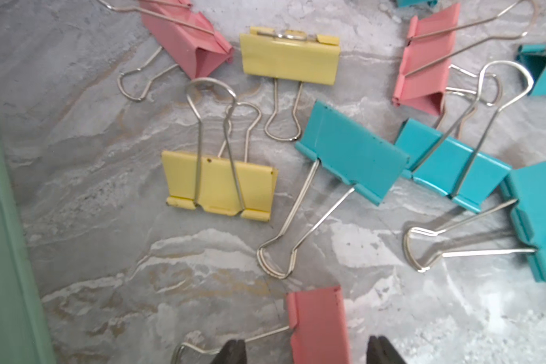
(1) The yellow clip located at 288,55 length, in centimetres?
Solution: 4.8
